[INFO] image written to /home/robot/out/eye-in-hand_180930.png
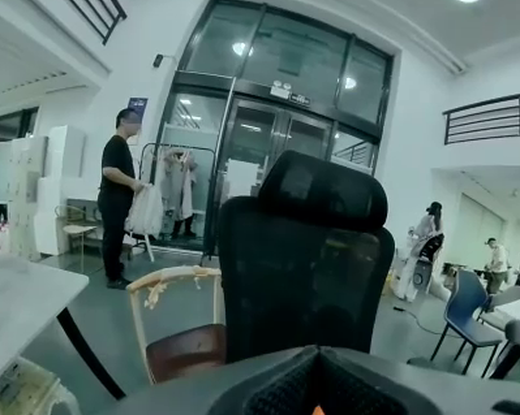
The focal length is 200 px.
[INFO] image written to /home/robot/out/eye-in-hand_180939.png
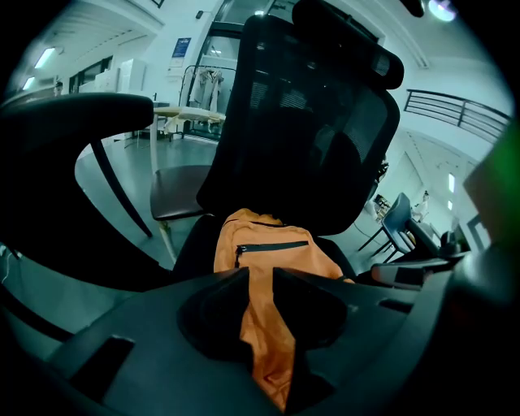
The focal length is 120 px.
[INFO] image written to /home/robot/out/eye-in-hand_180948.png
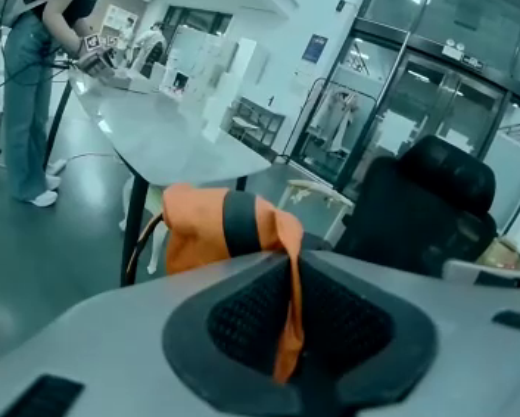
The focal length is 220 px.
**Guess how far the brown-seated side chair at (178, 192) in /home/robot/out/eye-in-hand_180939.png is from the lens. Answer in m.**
0.39

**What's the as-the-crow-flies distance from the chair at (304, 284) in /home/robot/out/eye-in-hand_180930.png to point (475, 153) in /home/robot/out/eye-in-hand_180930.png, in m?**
3.90

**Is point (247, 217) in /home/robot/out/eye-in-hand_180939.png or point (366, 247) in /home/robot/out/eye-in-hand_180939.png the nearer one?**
point (247, 217) in /home/robot/out/eye-in-hand_180939.png

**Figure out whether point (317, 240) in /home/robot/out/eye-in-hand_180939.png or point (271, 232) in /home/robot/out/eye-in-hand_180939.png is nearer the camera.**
point (271, 232) in /home/robot/out/eye-in-hand_180939.png

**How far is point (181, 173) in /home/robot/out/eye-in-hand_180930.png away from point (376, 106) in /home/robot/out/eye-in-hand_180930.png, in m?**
3.48

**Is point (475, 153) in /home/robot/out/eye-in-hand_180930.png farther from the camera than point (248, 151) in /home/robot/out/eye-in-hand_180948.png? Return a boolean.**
True

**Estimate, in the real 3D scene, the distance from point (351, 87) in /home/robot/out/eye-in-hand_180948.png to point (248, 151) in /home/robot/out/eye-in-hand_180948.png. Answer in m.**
2.83

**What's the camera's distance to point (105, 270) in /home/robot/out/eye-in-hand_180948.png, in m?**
1.07

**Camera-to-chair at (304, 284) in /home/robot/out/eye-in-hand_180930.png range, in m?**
0.47

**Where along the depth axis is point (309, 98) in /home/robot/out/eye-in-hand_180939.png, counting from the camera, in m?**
0.20

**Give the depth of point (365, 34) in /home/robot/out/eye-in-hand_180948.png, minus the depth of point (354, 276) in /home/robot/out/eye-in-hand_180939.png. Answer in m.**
2.18

